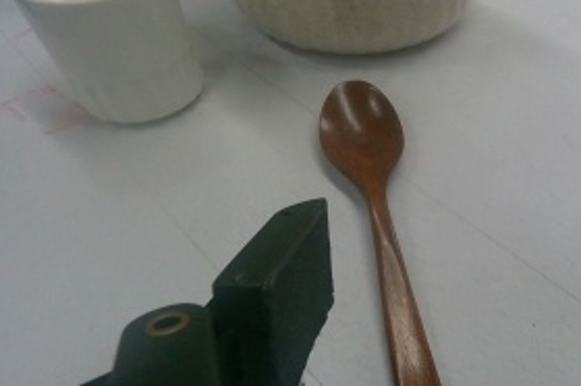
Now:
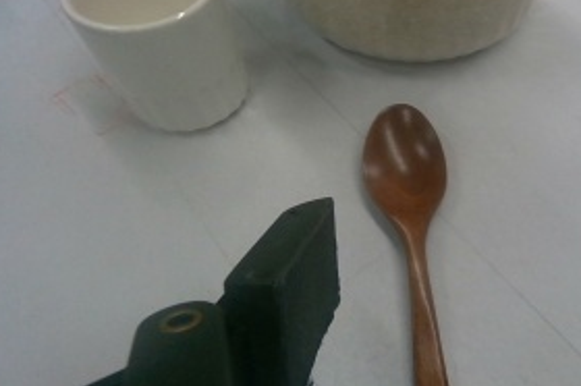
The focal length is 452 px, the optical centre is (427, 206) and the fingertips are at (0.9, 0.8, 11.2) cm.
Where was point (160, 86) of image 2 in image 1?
[110, 68]
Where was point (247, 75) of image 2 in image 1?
[203, 75]
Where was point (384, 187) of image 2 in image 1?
[341, 149]
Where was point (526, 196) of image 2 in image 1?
[484, 154]
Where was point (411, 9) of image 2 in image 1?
out of view
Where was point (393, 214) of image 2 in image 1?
[351, 173]
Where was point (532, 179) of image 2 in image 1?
[489, 140]
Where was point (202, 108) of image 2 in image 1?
[154, 96]
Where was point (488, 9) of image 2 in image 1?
out of view
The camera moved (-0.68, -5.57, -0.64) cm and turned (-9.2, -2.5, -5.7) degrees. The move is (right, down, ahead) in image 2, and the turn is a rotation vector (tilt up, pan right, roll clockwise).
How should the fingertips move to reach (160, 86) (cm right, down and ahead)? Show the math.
In image 1: (110, 68)
Lens distortion: small
With the camera's turn undone = (110, 68) rotated by (9.2, 2.5, 5.7) degrees = (137, -43)
Shift in y = -43 - 86 = -129 px
Pixels from centre = -43 - 206 = -249 px
Depth = (focal length * move down - pixels from centre * move ahead) / shift = (452 * (-5.57) - (-249) * (-0.64)) / (-129) = (-2517.64 - 159.36) / (-129) = -2677 / (-129) = 20.8 cm
Right of the camera = (x - centre x) * depth / focal length = (160 - 427) * 20.8 / 452 = -12.3 cm
Down from the camera = (y - centre y) * depth / focal length = (86 - 206) * 20.8 / 452 = -5.5 cm
Offset = (right, down, depth) - fingertips = (-12.3, -5.5, 20.8) - (0.9, 0.8, 11.2) = (-13.2, -6.3, 9.6) cm
Between the fingers? no
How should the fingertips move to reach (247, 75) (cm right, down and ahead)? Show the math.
In image 1: (203, 75)
Lens distortion: small
With the camera's turn undone = (203, 75) rotated by (9.2, 2.5, 5.7) degrees = (232, -27)
Shift in y = -27 - 75 = -102 px
Pixels from centre = -27 - 206 = -233 px
Depth = (focal length * move down - pixels from centre * move ahead) / shift = (452 * (-5.57) - (-233) * (-0.64)) / (-102) = (-2517.64 - 149.12) / (-102) = -2666.76 / (-102) = 26.1 cm
Right of the camera = (x - centre x) * depth / focal length = (247 - 427) * 26.1 / 452 = -10.4 cm
Down from the camera = (y - centre y) * depth / focal length = (75 - 206) * 26.1 / 452 = -7.6 cm
Offset = (right, down, depth) - fingertips = (-10.4, -7.6, 26.1) - (0.9, 0.8, 11.2) = (-11.3, -8.4, 14.9) cm
Between the fingers? no
